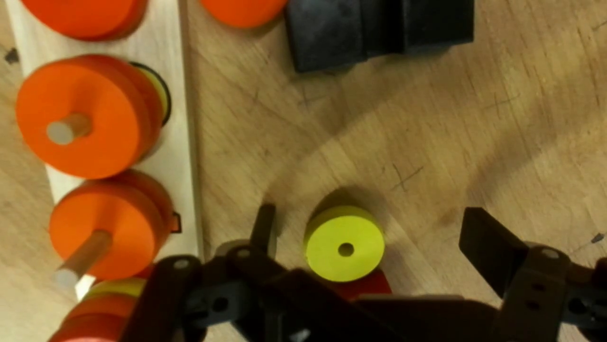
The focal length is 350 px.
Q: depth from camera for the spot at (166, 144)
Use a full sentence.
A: In this image, the depth of the spot at (166, 144) is roughly 13.1 centimeters.
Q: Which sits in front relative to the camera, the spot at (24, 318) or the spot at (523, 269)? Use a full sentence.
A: Of the spot at (24, 318) and the spot at (523, 269), nearest the camera position is the spot at (523, 269).
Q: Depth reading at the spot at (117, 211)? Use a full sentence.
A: Measured from the camera, the spot at (117, 211) is 11.7 centimeters away.
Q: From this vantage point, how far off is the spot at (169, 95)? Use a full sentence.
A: From the lens, the spot at (169, 95) is about 12.4 centimeters away.
